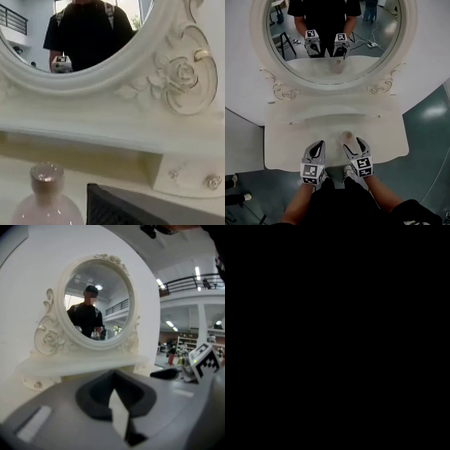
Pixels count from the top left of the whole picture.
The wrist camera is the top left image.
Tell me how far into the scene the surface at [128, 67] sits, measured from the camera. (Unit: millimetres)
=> 319 millimetres.
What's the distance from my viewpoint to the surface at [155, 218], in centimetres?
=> 6.4 centimetres.
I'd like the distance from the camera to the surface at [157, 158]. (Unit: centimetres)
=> 27.9 centimetres.
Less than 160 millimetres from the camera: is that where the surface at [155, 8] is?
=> No.
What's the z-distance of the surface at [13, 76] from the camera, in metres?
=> 0.313 metres.
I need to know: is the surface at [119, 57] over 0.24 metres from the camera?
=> Yes.
